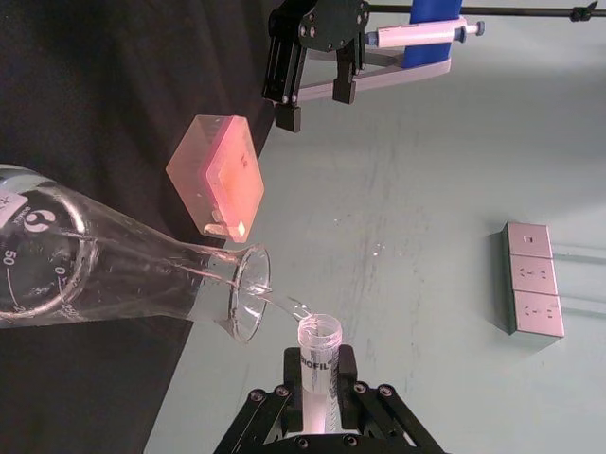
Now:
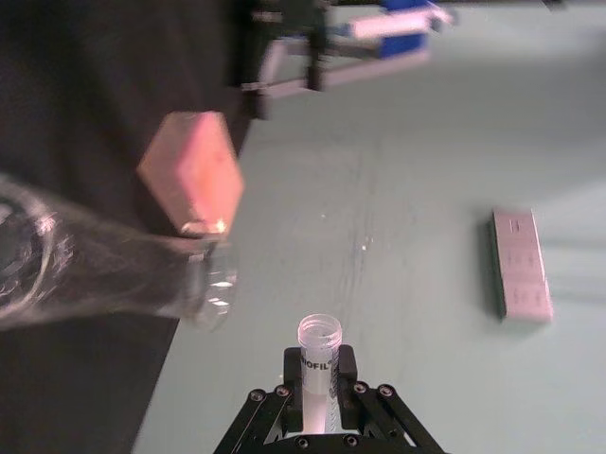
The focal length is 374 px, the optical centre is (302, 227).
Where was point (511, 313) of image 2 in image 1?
[522, 327]
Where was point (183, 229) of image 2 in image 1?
[204, 229]
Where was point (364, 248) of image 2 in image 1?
[375, 254]
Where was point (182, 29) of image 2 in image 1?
[212, 34]
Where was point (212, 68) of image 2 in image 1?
[238, 72]
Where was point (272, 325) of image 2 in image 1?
[280, 326]
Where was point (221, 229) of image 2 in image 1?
[241, 231]
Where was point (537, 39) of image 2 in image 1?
[560, 50]
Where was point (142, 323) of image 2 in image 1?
[160, 322]
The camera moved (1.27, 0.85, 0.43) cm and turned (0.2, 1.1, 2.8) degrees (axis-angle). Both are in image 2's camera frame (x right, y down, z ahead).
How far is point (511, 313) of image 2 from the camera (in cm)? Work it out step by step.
In image 1: (522, 327)
Lens distortion: small
Without the rotation = (522, 327) rotated by (-0.2, -1.1, -2.8) degrees = (517, 317)
Parallax in x = 517 − 511 = 6 px, too small to triangulate
Depth ≈ 71.9 cm
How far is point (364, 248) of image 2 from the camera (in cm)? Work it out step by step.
In image 1: (375, 254)
Lens distortion: small
Without the rotation = (375, 254) rotated by (-0.2, -1.1, -2.8) degrees = (369, 252)
Parallax in x = 369 − 364 = 5 px, too small to triangulate
Depth ≈ 86.2 cm
